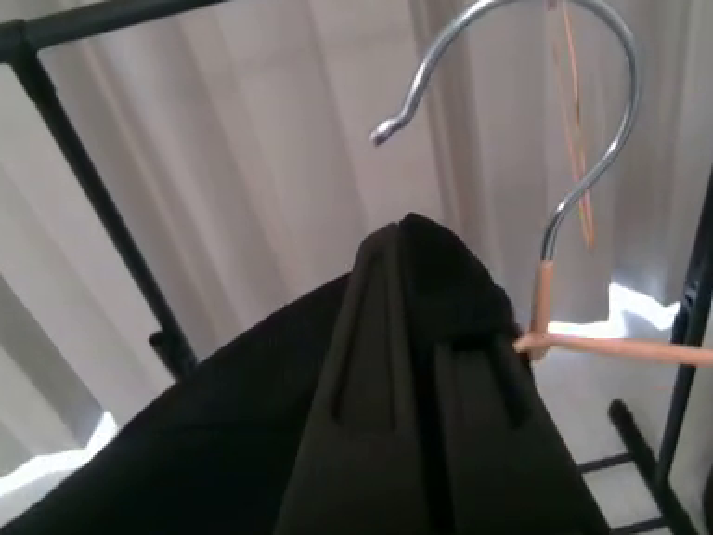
Input: I'm trying to figure out how much farther back the spot at pixel <563, 288> is than the spot at pixel <674, 506>. Any idea? (Unit: metres) A rough figure will do. Leave out the unit.
Output: 0.28
Input: Which of the spot at pixel <637, 517> and the spot at pixel <333, 39> is at the front, depth-wise?
Output: spot at pixel <333, 39>
Input: Looking at this photo, what's the depth of the spot at pixel <171, 41>? (Unit: metres) A rough figure will do. Leave out the unit.
Output: 0.97
Input: does the spot at pixel <507, 99> exceed 0.6 meters in distance from the camera
Output: Yes
Input: Is the spot at pixel <205, 171> more than 0.9 meters from where the picture was taken?
Output: Yes
